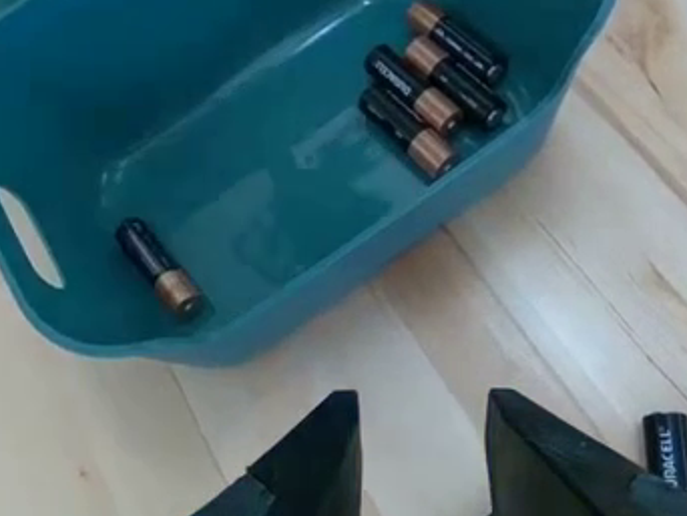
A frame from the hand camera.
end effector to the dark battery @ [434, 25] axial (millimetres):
199
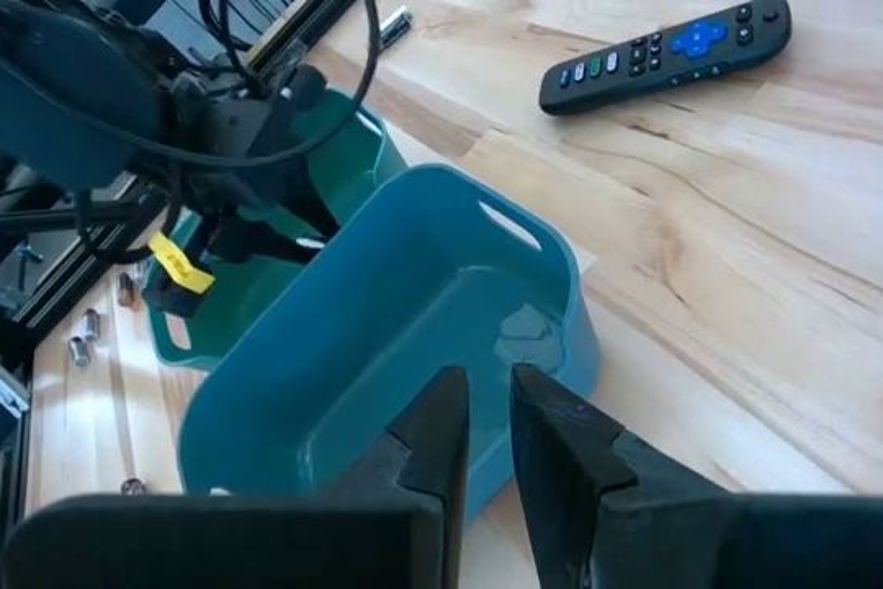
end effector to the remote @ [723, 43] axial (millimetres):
224
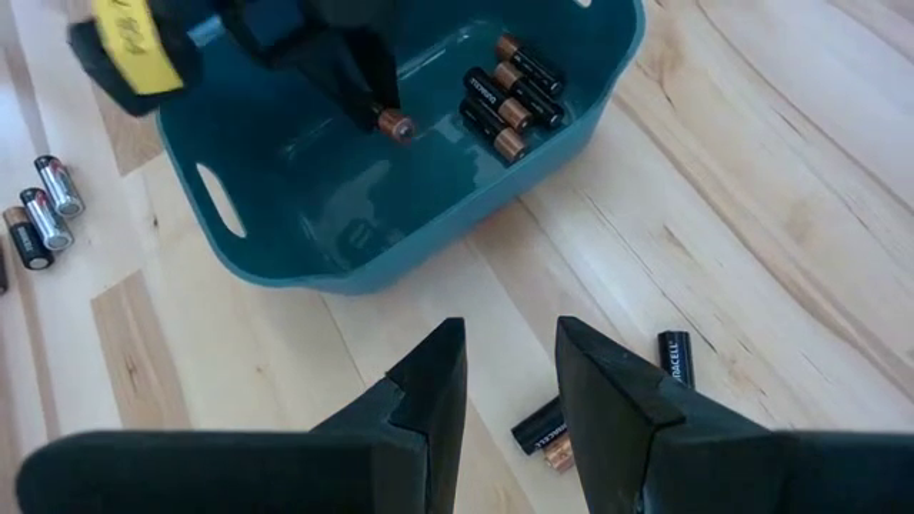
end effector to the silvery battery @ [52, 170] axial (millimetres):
218
